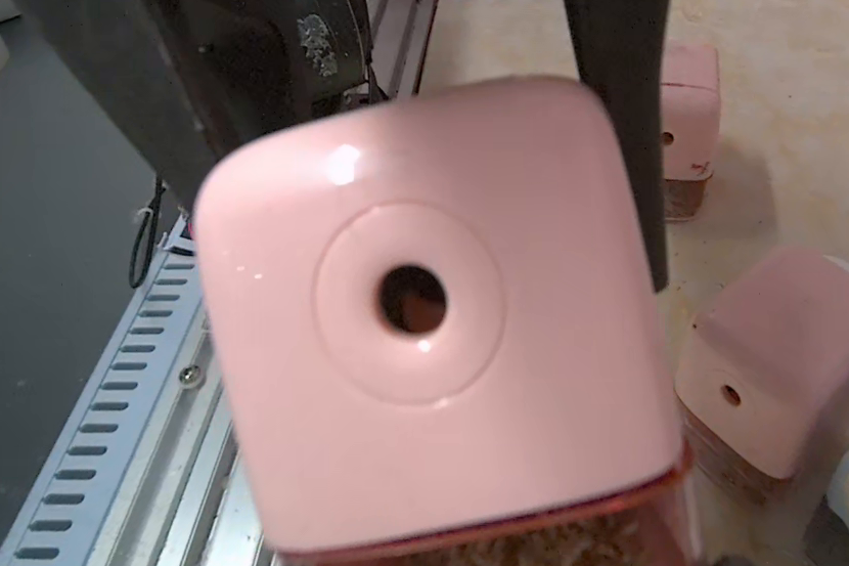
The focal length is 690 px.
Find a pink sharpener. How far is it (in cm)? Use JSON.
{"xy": [421, 242], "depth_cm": 7.6}
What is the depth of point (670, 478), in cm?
8.0
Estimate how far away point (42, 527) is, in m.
0.300
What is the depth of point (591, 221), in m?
0.077
